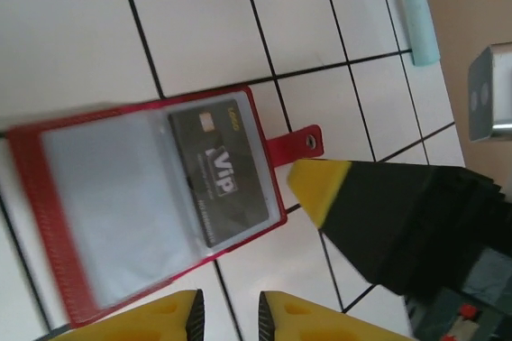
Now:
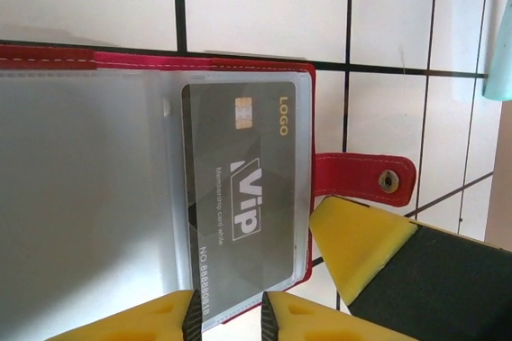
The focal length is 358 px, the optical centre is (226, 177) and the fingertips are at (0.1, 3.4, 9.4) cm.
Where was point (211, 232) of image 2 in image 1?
[204, 191]
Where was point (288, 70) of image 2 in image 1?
[229, 92]
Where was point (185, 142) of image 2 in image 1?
[176, 144]
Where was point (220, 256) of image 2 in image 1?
[213, 206]
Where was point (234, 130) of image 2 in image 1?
[203, 132]
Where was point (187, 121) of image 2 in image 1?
[174, 133]
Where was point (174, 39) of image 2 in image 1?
[155, 91]
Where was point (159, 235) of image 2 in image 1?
[173, 197]
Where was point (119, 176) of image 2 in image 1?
[145, 168]
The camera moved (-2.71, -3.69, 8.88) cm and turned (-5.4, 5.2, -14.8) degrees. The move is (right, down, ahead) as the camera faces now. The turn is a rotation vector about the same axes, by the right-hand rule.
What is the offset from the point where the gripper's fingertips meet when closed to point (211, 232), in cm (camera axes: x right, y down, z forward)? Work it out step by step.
Same point in image 1: (204, 191)
Lens distortion: small
Corrected for the turn = (204, 191) rotated by (5.4, -5.2, 14.8) degrees = (173, 147)
Shift in y = 147 - 232 = -85 px
Pixels from centre = 147 - 177 = -30 px
Depth = (focal length * move down - pixels from centre * move ahead) / shift = (358 * (-3.69) - (-30) * 8.88) / (-85) = (-1321.02 - (-266.4)) / (-85) = -1054.62 / (-85) = 12.4 cm
Right of the camera = (x - centre x) * depth / focal length = (211 - 226) * 12.4 / 358 = -0.5 cm
Down from the camera = (y - centre y) * depth / focal length = (232 - 177) * 12.4 / 358 = 1.9 cm
From the fingertips = (right, down, depth) - fingertips = (-0.5, 1.9, 12.4) - (0.1, 3.4, 9.4) = (-0.6, -1.5, 3.0) cm
Is that point where the fingertips would close? no
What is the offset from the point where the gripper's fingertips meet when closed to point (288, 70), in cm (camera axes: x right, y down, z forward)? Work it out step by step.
Same point in image 1: (229, 92)
Lens distortion: small
Corrected for the turn = (229, 92) rotated by (5.4, -5.2, 14.8) degrees = (223, 55)
Shift in x = 223 - 288 = -65 px
Pixels from centre = 223 - 226 = -3 px
Depth = (focal length * move right - pixels from centre * move ahead) / shift = (358 * (-2.71) - (-3) * 8.88) / (-65) = (-970.18 - (-26.64)) / (-65) = -943.54 / (-65) = 14.5 cm
Right of the camera = (x - centre x) * depth / focal length = (288 - 226) * 14.5 / 358 = 2.5 cm
Down from the camera = (y - centre y) * depth / focal length = (70 - 177) * 14.5 / 358 = -4.3 cm
From the fingertips = (right, down, depth) - fingertips = (2.5, -4.3, 14.5) - (0.1, 3.4, 9.4) = (2.4, -7.7, 5.1) cm
Is that point where the fingertips would close? no
